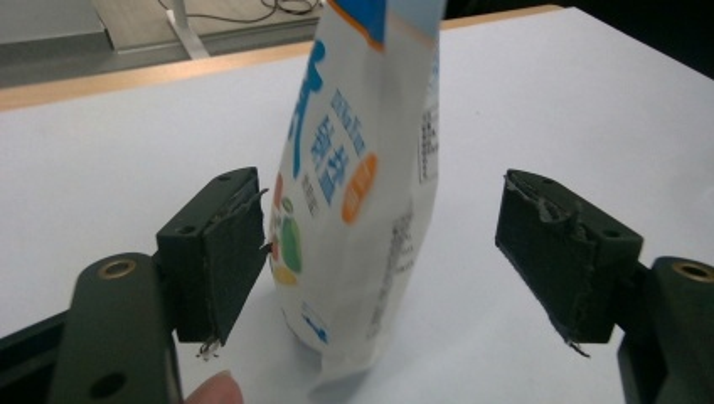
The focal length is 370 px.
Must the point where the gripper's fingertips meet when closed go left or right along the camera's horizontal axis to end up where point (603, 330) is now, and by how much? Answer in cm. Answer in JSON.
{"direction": "right", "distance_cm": 4.1}

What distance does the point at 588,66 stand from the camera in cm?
41.8

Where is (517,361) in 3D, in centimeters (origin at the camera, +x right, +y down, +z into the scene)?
(8.1, 8.0, 18.3)

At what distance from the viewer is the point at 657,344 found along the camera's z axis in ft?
0.20

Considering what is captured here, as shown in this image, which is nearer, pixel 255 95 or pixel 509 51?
pixel 255 95

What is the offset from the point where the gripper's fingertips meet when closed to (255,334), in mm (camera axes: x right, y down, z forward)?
(-57, 59, 58)

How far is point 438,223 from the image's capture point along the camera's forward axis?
232mm

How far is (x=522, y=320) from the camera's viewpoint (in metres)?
0.20

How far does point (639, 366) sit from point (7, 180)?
279 mm

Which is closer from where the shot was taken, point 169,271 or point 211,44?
point 169,271

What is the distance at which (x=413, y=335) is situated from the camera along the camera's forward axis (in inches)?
7.16

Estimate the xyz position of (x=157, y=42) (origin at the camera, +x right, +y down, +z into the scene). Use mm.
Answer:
(-780, -625, 1418)

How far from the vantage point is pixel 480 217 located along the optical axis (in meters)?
0.24

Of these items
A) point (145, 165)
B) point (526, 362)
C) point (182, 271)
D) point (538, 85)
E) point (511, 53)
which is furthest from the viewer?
point (511, 53)

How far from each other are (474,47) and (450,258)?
282 mm

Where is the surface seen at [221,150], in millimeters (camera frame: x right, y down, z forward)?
(-89, -34, 239)

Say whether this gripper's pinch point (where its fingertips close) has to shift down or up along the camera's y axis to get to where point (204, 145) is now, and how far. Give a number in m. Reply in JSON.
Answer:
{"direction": "up", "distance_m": 0.039}

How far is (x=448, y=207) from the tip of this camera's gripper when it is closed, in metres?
0.14

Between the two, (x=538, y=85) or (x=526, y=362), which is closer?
(x=526, y=362)

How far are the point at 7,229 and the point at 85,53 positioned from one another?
146.8 centimetres

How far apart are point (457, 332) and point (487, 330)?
17 millimetres

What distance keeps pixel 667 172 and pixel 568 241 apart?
324 millimetres

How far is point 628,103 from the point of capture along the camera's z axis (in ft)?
1.24

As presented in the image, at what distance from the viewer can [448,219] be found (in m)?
0.23

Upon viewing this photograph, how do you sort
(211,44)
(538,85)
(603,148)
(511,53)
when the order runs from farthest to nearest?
1. (211,44)
2. (511,53)
3. (538,85)
4. (603,148)

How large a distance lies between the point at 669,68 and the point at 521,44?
0.654 ft

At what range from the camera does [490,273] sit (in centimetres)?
21.4
